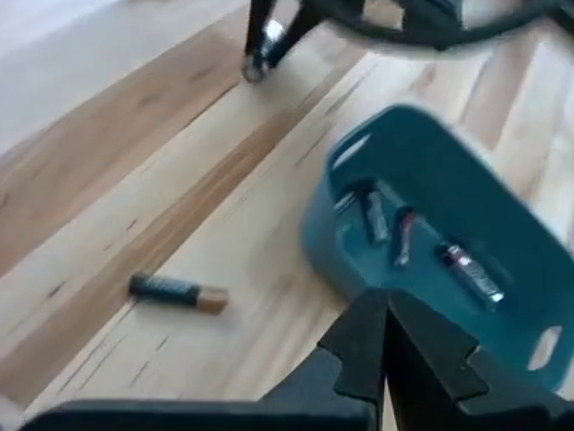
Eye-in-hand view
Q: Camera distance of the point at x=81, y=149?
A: About 24.4cm.
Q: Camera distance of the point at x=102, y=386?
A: About 19.7cm.
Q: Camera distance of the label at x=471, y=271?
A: About 27.6cm.
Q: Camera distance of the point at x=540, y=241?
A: About 25.1cm.
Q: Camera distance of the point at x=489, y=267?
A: About 28.0cm.
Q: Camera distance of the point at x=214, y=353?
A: About 21.7cm.
